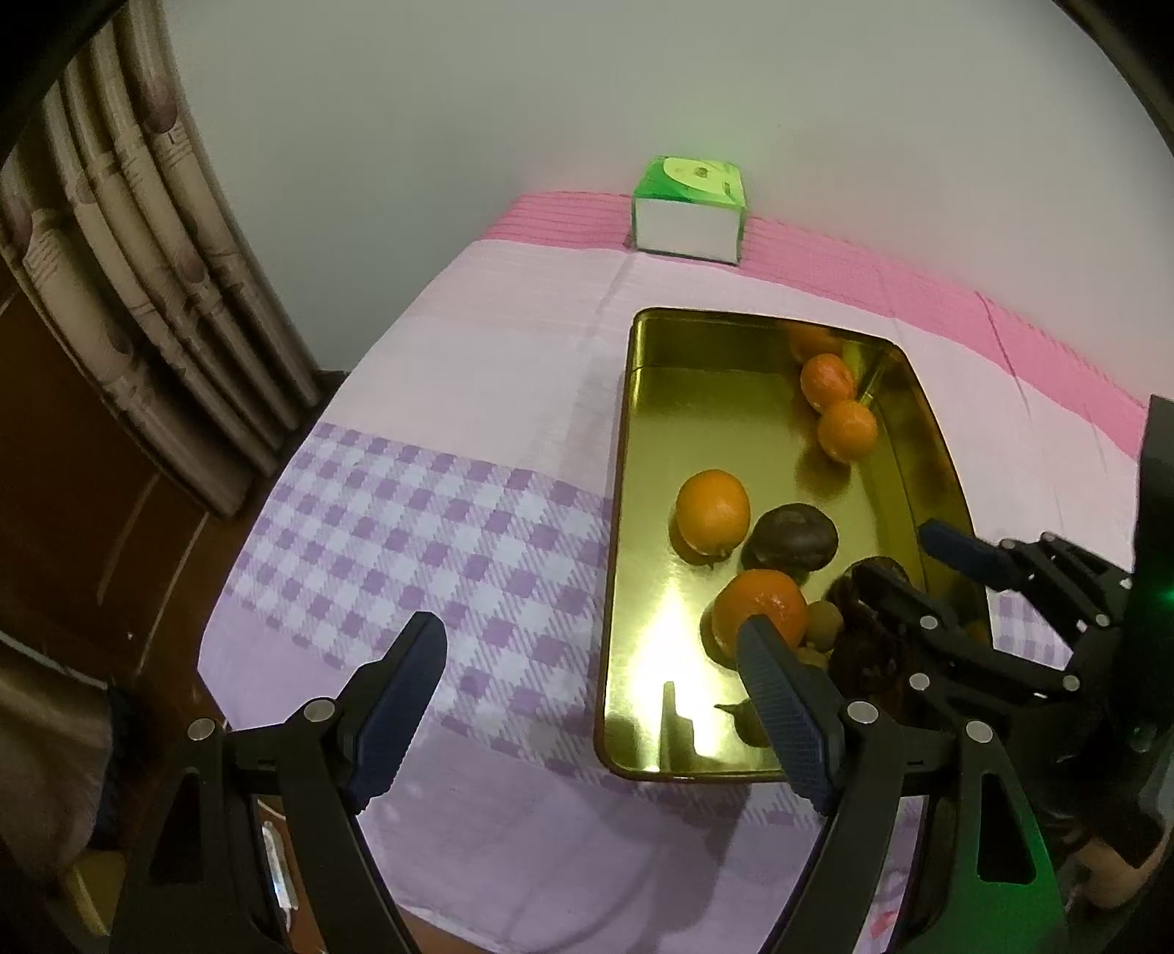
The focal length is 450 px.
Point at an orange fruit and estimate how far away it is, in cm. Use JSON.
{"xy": [711, 501], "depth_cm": 19.7}
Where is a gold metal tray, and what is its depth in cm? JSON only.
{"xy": [711, 389], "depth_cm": 26.7}
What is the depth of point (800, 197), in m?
0.364
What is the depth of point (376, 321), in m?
0.750
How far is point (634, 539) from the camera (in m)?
0.221
